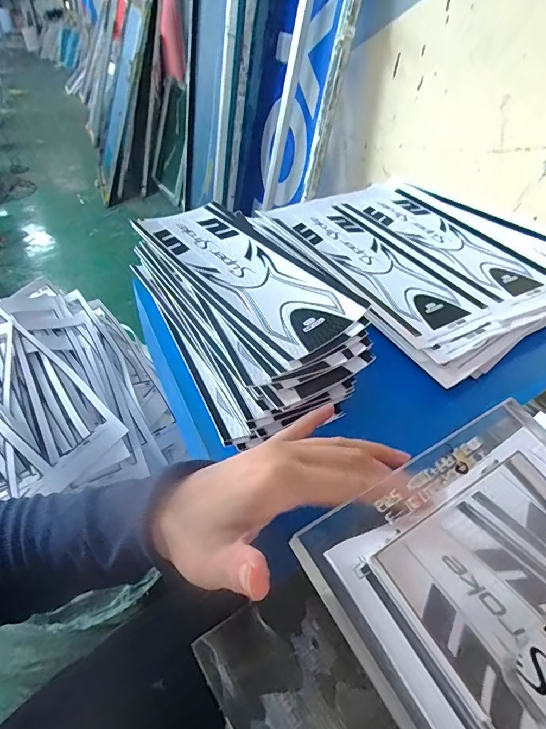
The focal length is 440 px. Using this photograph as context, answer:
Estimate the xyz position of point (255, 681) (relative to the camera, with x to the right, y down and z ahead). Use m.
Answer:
(-0.008, 0.156, 0.214)

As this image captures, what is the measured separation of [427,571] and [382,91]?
1.583 metres

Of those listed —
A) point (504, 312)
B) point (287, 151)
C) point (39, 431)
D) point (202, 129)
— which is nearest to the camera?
point (504, 312)

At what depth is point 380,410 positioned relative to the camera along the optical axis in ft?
1.214

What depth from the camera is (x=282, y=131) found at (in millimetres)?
1660

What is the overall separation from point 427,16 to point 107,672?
160.5cm

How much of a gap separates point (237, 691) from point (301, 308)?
26.9 cm

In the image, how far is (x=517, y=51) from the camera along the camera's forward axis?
3.269 feet

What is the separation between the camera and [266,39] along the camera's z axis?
183.8 centimetres

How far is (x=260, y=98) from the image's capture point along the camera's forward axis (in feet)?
6.228

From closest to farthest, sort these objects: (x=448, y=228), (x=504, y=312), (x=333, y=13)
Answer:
(x=504, y=312) < (x=448, y=228) < (x=333, y=13)

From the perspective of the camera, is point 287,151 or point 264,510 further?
point 287,151

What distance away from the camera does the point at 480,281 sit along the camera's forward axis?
480mm

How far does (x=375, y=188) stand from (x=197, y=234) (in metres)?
0.325

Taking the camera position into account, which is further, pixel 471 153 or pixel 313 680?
pixel 471 153

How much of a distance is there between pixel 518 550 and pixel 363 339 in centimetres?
17.8

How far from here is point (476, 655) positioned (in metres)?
0.189

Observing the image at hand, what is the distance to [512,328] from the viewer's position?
1.380 ft

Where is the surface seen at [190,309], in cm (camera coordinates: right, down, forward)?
(-7.7, -5.1, 40.6)

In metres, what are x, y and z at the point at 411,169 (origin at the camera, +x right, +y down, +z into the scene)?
(0.430, -0.605, 1.349)

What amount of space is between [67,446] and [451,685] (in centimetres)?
61.7

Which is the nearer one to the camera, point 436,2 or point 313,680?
point 313,680

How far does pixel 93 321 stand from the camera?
30.76 inches
